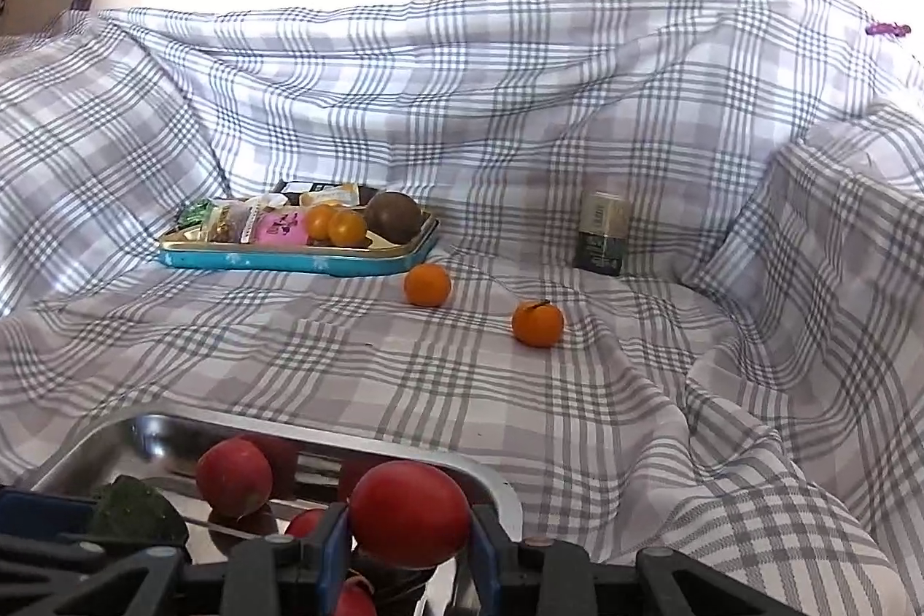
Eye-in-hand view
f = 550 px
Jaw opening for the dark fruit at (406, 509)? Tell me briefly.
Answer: Edge to edge, the dark fruit at (406, 509) spans 31mm.
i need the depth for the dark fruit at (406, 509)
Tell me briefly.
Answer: The dark fruit at (406, 509) is at a depth of 131mm.
